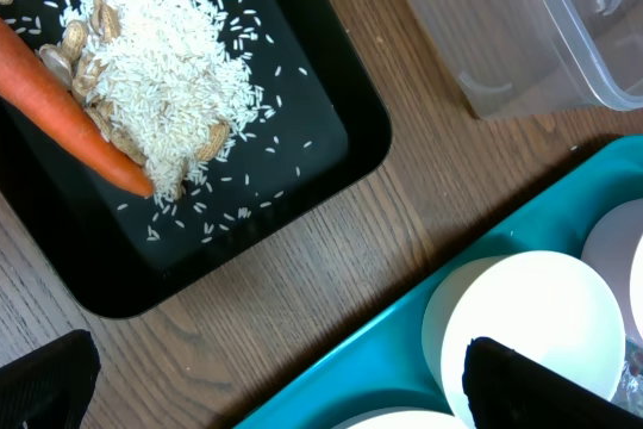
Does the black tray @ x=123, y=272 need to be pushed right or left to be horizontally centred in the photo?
right
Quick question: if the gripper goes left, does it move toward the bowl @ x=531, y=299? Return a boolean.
False
